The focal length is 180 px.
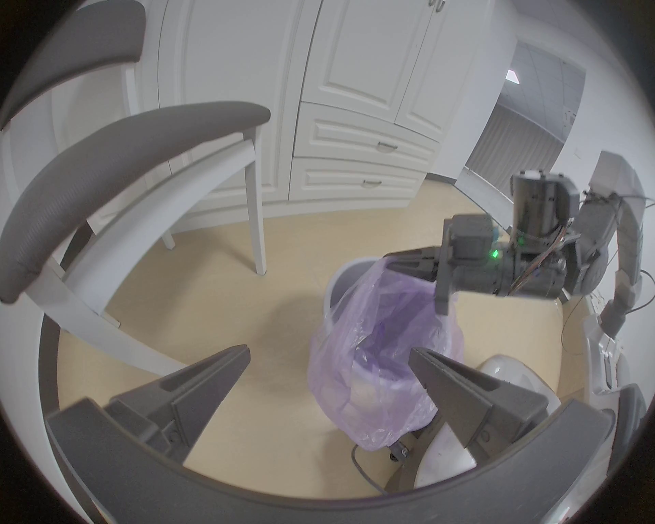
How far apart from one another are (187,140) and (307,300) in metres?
0.467

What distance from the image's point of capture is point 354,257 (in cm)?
67.9

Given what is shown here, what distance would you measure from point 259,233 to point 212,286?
237 mm

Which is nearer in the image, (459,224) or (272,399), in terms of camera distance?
(459,224)

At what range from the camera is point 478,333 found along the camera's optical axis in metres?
0.528

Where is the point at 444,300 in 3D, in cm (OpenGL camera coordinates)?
(11.0, -3.6, -14.7)

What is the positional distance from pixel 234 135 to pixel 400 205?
3.122ft

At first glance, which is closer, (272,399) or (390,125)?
(272,399)

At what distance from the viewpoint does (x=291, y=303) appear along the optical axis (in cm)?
49.8

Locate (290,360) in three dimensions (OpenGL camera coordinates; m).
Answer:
(-0.090, -0.239, -0.393)

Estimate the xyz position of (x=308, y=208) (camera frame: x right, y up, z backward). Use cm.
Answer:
(-8.5, 24.2, -77.7)

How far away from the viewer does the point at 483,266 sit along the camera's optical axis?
0.459 feet

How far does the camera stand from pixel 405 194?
954 millimetres

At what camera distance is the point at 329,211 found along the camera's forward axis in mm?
842

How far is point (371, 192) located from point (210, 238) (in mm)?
757

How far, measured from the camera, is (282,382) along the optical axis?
353 mm

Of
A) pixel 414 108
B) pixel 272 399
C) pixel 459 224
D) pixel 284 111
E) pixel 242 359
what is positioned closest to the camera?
pixel 242 359

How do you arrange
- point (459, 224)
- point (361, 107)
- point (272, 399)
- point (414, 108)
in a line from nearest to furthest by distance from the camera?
point (459, 224)
point (272, 399)
point (361, 107)
point (414, 108)

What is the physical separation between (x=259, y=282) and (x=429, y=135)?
991 millimetres

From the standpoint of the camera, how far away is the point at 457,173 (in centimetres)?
188.8

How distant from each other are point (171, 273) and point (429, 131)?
1213mm

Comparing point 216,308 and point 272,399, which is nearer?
point 272,399

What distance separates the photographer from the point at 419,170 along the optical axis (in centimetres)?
82.8
